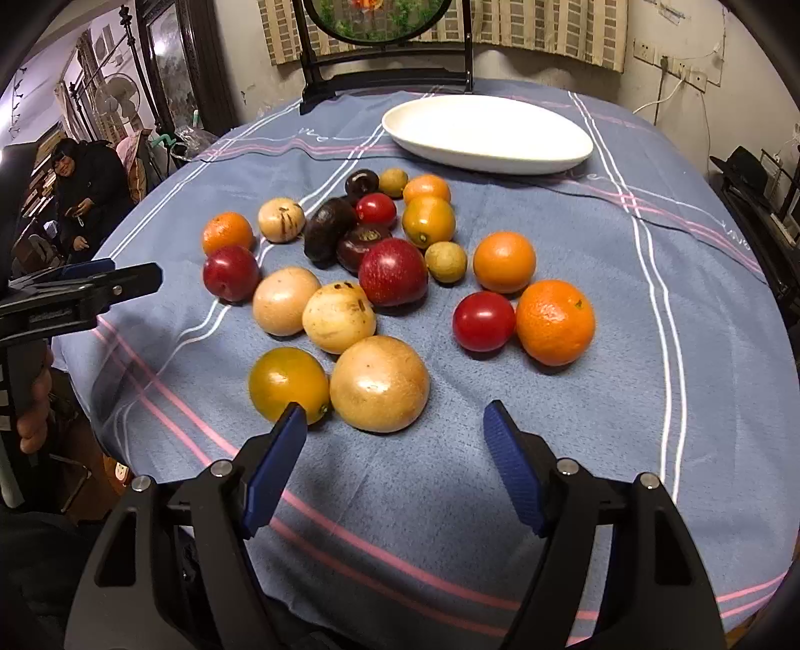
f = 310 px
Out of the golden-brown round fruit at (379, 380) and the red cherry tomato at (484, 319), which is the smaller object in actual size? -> The red cherry tomato.
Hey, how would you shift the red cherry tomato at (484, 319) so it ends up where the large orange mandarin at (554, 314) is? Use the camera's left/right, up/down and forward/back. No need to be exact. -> 3 centimeters right, 0 centimeters up, 1 centimeter back.
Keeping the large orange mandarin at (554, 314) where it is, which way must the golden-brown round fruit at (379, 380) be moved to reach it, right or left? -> Right.
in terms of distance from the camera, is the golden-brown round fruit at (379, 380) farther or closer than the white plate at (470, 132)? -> Closer.
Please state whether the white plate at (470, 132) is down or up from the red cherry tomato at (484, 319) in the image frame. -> Up.
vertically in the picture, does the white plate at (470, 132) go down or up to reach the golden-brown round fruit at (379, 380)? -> Down.
